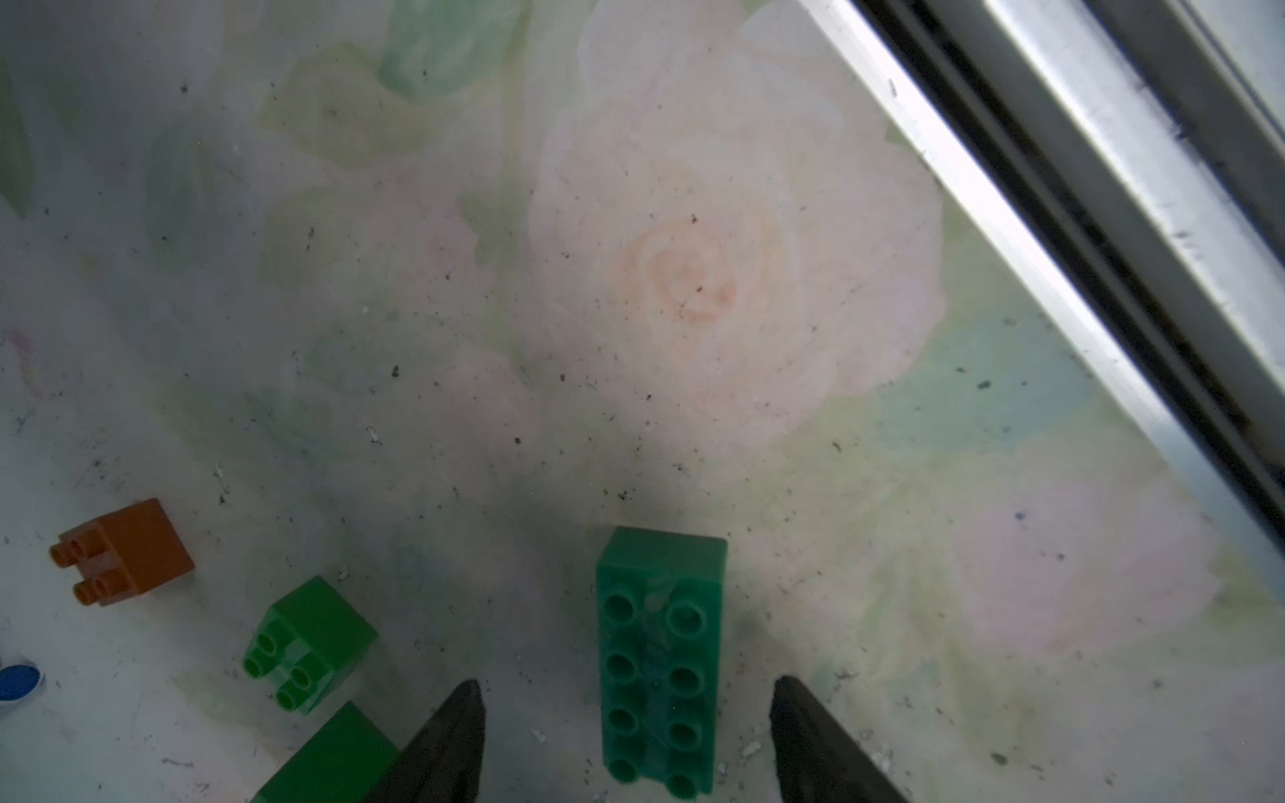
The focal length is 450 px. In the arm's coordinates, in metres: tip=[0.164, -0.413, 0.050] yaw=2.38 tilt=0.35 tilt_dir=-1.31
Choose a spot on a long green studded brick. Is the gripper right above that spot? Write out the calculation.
Long green studded brick: pixel (656, 660)
Spot straight below the gripper: (641, 648)
Error right in the image ≈ 0.003 m
Error up in the image ≈ -0.004 m
Image right, in the arm's axes = (cos(yaw), sin(yaw)) = (cos(2.38), sin(2.38)) = (-0.724, 0.690)
Image up, in the arm's axes = (-sin(yaw), cos(yaw)) = (-0.690, -0.724)
Move = error right × image right + error up × image up = 0.003 × (-0.724, 0.690) + (-0.004) × (-0.690, -0.724) = (0.001, 0.005) m
New position = tip + move = (0.164, -0.413) + (0.001, 0.005) = (0.165, -0.408) m
Distance to move = √(0.001² + 0.005²) = 0.005 m
Lined up (within 0.02 m)? 0.005 < 0.02, so yes
